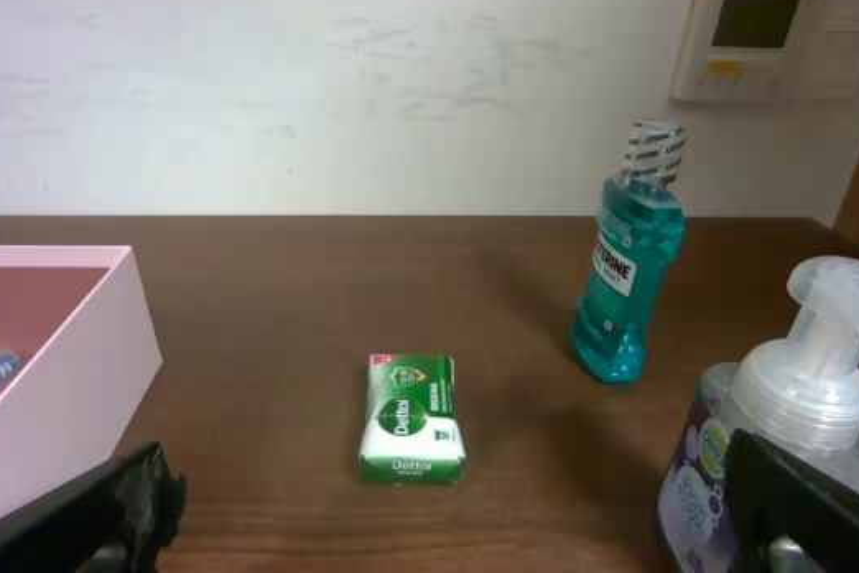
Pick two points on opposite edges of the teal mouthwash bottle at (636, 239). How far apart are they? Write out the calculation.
Physical span ≈ 17.7 cm
Endpoints: (606, 381), (662, 121)
Span in pixels = √((662 - 606)² + (381 - 121)²) = 266 px
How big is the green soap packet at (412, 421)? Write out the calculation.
Physical span ≈ 7.9 cm
Endpoints: (412, 356), (412, 483)
Span in pixels = 483 - 356 = 127 px
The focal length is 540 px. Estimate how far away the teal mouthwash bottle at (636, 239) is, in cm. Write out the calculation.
Distance from the camera = focal length · physical span / span in pixels = 540 · 17.7 / 266 = 35.9 cm
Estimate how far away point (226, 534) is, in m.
0.266
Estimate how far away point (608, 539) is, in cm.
27.2
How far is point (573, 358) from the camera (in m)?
0.406
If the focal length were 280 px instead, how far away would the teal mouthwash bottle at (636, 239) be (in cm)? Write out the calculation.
Distance from the camera = focal length · physical span / span in pixels = 280 · 17.7 / 266 = 18.6 cm
